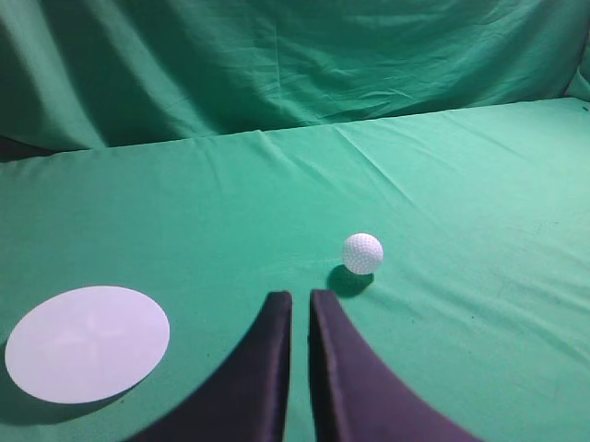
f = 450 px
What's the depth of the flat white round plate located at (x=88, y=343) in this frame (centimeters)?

Approximately 36 cm

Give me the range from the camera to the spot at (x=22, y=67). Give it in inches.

Approximately 24 in

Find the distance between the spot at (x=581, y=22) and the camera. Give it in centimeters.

Approximately 88 cm

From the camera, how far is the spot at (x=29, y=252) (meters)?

Approximately 0.47 m

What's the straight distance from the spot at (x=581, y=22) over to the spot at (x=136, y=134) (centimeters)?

Approximately 85 cm

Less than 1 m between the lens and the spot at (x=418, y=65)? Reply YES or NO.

YES

